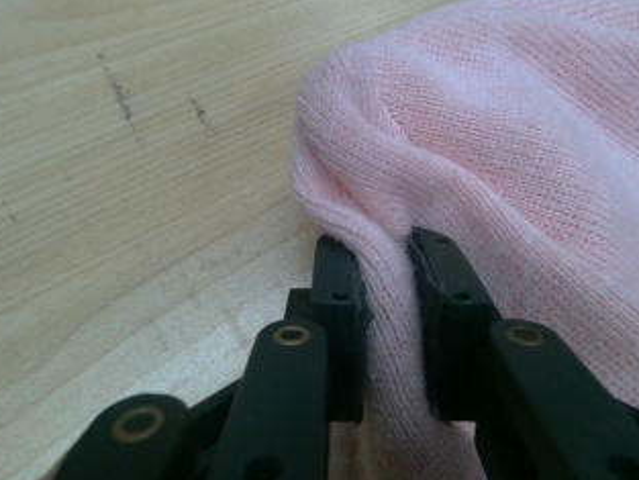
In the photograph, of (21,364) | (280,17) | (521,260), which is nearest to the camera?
(521,260)

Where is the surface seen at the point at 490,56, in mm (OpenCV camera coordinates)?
(49, -52, 124)

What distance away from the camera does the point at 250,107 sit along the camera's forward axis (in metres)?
0.149

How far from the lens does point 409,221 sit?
0.334ft

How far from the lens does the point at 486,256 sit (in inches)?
3.99

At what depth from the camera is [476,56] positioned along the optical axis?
12.4 centimetres

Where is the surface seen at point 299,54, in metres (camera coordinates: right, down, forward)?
(-0.007, -0.065, 0.156)

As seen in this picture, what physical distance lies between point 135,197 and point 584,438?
0.423ft

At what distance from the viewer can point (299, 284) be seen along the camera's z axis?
0.129m

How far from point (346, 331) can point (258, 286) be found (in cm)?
5.7

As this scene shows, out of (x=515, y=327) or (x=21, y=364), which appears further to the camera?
(x=21, y=364)

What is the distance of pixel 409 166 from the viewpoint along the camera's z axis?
100mm

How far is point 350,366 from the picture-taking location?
0.254 feet

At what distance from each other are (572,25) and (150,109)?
132mm

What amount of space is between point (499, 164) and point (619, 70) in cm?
5.2

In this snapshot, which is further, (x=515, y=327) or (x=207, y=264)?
(x=207, y=264)

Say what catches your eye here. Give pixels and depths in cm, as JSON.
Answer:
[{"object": "pink beanie", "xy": [556, 170], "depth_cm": 10.5}]

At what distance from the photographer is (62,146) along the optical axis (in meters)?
0.143
